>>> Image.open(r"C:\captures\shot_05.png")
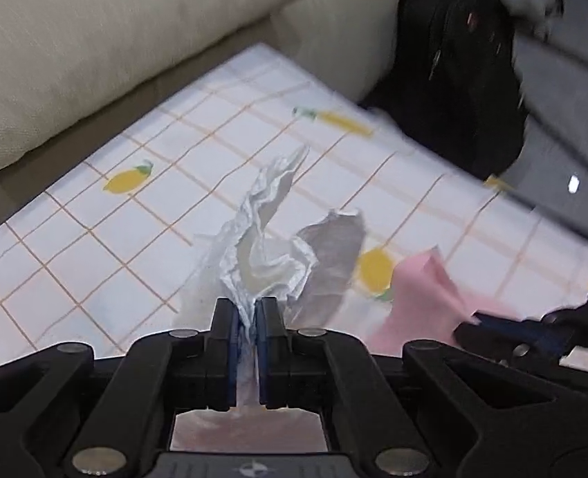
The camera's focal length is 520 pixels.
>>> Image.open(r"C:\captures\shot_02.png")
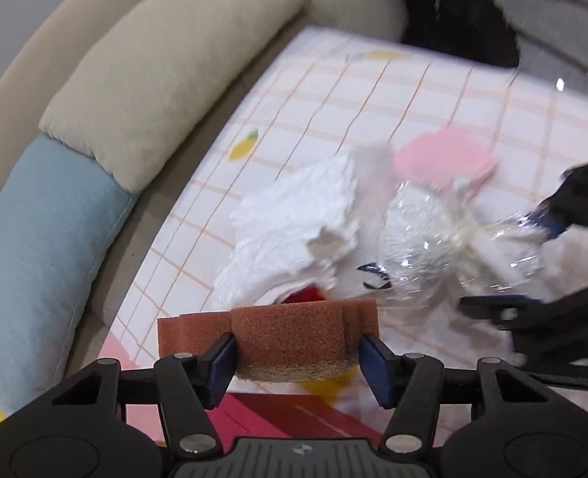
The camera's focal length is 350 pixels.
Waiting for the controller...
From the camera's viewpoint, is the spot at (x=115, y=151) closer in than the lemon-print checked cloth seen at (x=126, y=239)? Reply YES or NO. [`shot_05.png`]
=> NO
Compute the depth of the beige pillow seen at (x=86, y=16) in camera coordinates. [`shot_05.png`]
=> Approximately 44.7 centimeters.
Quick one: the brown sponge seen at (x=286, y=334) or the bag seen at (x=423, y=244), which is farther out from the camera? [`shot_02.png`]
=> That would be the bag.
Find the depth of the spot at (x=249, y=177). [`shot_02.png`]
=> 38.5 centimeters from the camera.
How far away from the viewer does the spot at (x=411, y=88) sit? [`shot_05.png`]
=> Maybe 86.9 centimeters.
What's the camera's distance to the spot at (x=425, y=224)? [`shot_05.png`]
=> 40.7 centimeters or so.
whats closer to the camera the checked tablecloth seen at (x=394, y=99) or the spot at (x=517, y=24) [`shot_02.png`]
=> The checked tablecloth seen at (x=394, y=99).
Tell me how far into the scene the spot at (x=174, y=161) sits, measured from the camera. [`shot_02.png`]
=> Somewhere near 46.5 centimeters.
